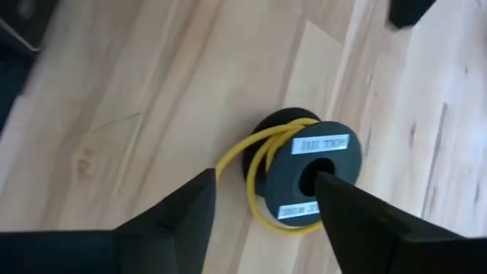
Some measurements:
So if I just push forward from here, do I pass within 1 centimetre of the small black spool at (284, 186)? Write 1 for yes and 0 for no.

0

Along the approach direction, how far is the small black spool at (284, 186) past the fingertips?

About 2.3 centimetres

